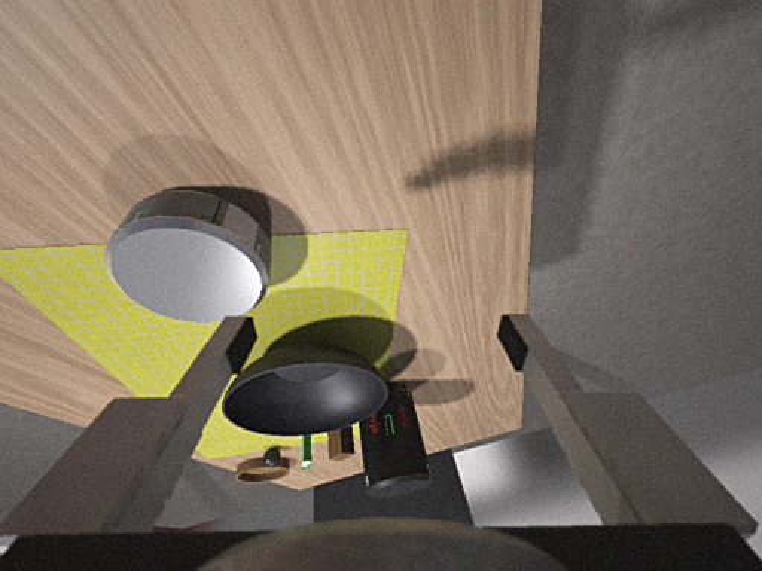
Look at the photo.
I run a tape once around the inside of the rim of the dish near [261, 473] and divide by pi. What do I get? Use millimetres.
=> 78mm
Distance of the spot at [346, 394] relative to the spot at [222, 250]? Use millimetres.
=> 237mm
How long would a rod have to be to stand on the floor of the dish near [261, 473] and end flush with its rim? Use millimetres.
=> 12mm
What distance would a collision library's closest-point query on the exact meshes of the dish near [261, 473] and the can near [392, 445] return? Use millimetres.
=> 214mm
